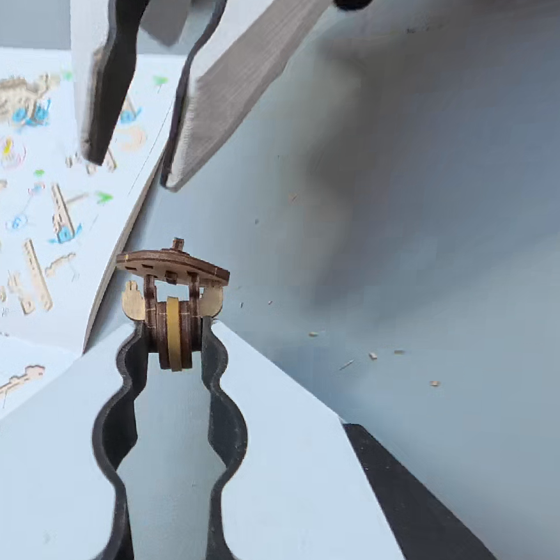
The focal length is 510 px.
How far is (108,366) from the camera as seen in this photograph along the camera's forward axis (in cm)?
10.5

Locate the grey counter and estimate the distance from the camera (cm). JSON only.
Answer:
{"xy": [528, 290], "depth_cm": 19.7}

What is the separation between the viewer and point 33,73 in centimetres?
26.7

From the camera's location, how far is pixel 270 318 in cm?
19.4

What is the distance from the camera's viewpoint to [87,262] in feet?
0.657

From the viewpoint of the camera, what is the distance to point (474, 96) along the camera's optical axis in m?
0.240

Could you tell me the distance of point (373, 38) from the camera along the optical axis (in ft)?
0.856

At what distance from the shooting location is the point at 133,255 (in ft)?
0.445

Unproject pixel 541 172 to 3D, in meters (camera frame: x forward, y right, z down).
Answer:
(0.221, 0.089, -0.035)

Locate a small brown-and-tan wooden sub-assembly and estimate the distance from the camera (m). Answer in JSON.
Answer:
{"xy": [172, 303], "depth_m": 0.133}

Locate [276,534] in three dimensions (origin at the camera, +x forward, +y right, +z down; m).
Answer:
(0.070, -0.001, 0.037)

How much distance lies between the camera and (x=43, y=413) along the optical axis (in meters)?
0.088
